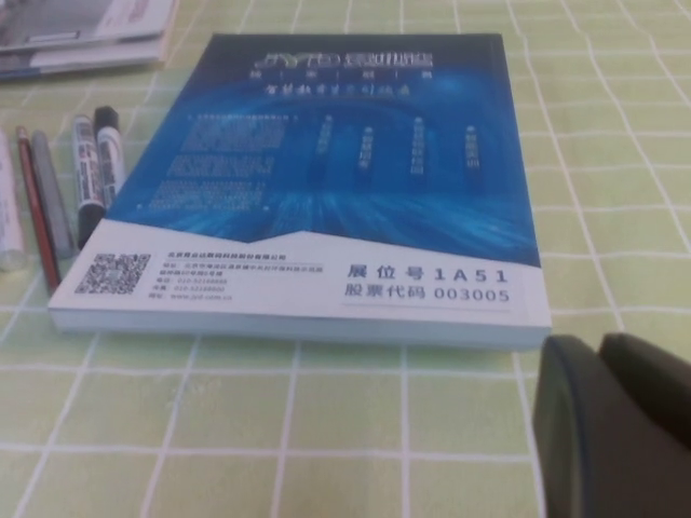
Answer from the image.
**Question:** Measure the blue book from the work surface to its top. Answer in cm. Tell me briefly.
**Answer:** The blue book rises 3.3 cm from the work surface.

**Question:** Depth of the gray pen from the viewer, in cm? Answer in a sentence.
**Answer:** Looking through the camera, the gray pen is about 38.2 cm away.

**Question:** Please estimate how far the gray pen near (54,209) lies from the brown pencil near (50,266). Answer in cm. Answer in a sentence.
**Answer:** The brown pencil near (50,266) lies at a distance from the gray pen near (54,209) of about 5.0 cm.

